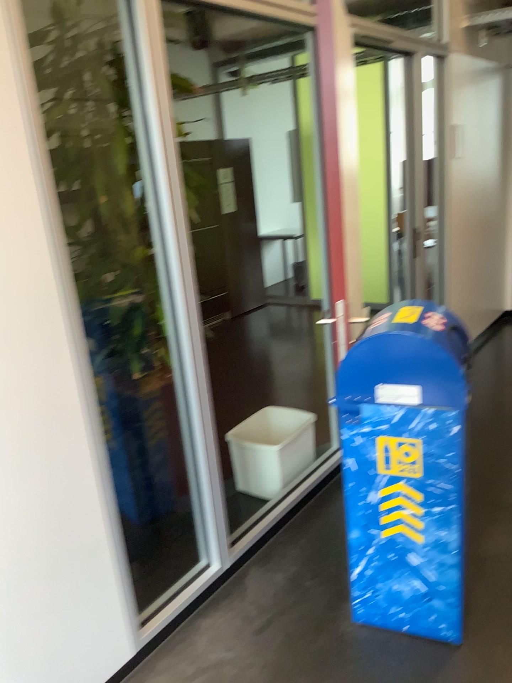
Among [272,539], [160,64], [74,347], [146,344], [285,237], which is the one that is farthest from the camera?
[285,237]

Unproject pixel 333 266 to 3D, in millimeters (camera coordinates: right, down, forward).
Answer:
(260, -223, 1880)

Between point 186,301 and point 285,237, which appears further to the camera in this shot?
point 285,237

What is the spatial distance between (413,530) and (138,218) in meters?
1.61

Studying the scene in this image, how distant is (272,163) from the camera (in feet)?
8.50

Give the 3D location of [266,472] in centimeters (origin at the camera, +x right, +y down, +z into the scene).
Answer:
(6, 67, 275)

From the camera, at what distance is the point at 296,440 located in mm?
2846

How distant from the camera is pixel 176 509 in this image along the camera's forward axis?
2586 millimetres

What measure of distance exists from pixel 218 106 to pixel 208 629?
2081mm

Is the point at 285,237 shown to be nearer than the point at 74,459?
No

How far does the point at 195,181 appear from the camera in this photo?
8.08 ft

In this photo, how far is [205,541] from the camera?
2.17 m

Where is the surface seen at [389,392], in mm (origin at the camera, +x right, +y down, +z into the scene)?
(403, 174, 1701)

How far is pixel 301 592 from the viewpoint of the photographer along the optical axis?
219 centimetres

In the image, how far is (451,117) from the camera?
4.29 m

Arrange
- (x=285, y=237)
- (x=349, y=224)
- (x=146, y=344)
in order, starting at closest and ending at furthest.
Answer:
(x=349, y=224), (x=146, y=344), (x=285, y=237)

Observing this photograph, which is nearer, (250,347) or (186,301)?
(186,301)

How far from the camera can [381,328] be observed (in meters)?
1.78

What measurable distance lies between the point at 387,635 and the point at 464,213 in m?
3.11

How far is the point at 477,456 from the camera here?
5.77 ft

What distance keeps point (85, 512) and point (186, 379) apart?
1.77 feet

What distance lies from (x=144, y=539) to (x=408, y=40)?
2.75 m

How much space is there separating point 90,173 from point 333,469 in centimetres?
182
